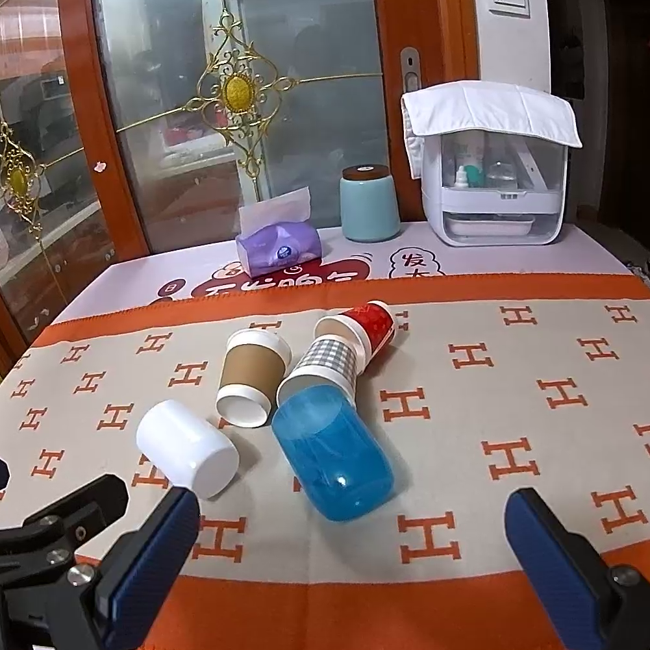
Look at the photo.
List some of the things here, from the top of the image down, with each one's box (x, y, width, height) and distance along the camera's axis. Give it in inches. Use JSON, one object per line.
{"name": "white cloth", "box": [401, 80, 181, 99], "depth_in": 19.9}
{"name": "white storage box", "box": [402, 81, 179, 164], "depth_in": 22.8}
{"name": "light blue canister", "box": [340, 164, 61, 78], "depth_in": 26.9}
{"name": "purple tissue pack", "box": [235, 221, 87, 57], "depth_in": 25.3}
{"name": "red paper cup", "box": [314, 301, 80, 73], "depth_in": 16.3}
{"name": "brown paper cup", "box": [216, 329, 76, 99], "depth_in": 15.3}
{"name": "gray checkered paper cup", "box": [277, 334, 81, 72], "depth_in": 14.5}
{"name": "blue plastic cup", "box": [272, 384, 122, 137], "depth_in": 11.7}
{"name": "white cup", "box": [136, 399, 103, 100], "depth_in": 12.3}

